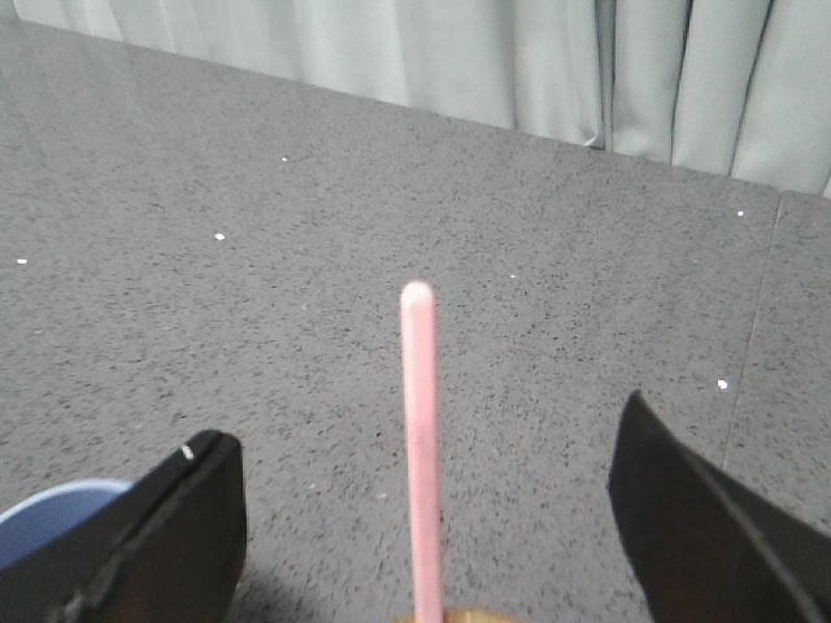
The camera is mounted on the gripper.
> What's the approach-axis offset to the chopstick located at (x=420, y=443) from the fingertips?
1.4 inches in the pointing direction.
